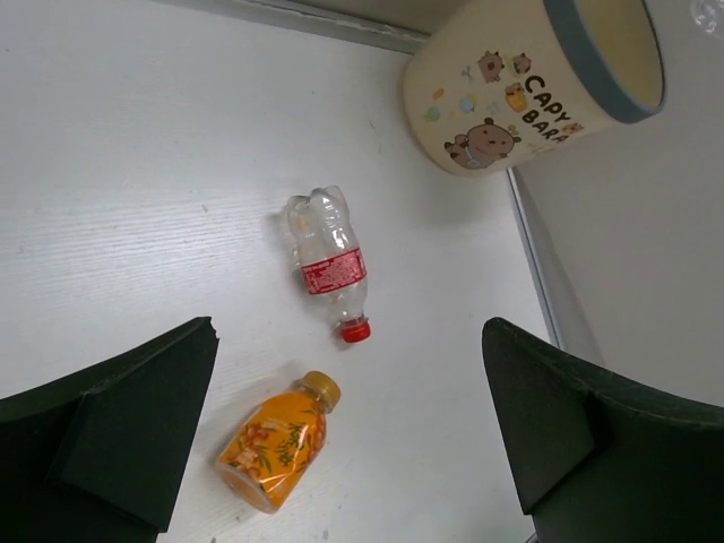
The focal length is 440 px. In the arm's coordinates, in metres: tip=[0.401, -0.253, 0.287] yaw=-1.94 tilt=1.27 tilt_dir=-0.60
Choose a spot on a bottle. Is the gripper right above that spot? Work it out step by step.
Bottle: pixel (269, 453)
Spot straight below the gripper: (162, 381)
Error right in the image ≈ 0.076 m
Error up in the image ≈ -0.056 m
Image right, in the arm's axes = (cos(yaw), sin(yaw)) = (cos(-1.94), sin(-1.94)) = (-0.361, -0.933)
Image up, in the arm's axes = (-sin(yaw), cos(yaw)) = (0.933, -0.361)
Move = error right * image right + error up * image up = 0.076 * (-0.361, -0.933) + (-0.056) * (0.933, -0.361) = (-0.080, -0.051) m
Target = tip + move = (0.401, -0.253) + (-0.080, -0.051) = (0.321, -0.304) m
Length of the move = sqrt((-0.080)^2 + (-0.051)^2) = 0.095 m
Lined up (within 0.02 m)? 0.095 >= 0.02, so no
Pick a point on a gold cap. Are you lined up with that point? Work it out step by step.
Gold cap: pixel (318, 381)
Spot straight below the gripper: (162, 381)
Error right in the image ≈ 0.126 m
Error up in the image ≈ 0.002 m
Image right, in the arm's axes = (cos(yaw), sin(yaw)) = (cos(-1.94), sin(-1.94)) = (-0.361, -0.933)
Image up, in the arm's axes = (-sin(yaw), cos(yaw)) = (0.933, -0.361)
Move = error right * image right + error up * image up = 0.126 * (-0.361, -0.933) + 0.002 * (0.933, -0.361) = (-0.044, -0.118) m
Target = tip + move = (0.401, -0.253) + (-0.044, -0.118) = (0.357, -0.371) m
Length of the move = sqrt((-0.044)^2 + (-0.118)^2) = 0.126 m
Lined up (within 0.02 m)? 0.126 >= 0.02, so no
